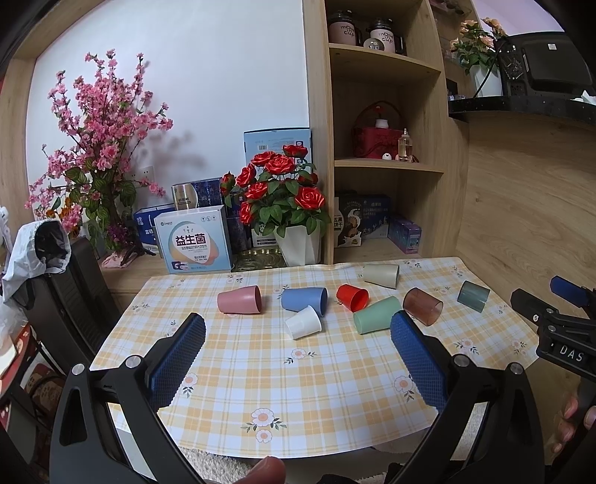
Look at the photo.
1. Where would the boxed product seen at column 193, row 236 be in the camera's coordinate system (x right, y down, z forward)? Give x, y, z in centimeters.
(-37.2, -4.0, 77.1)
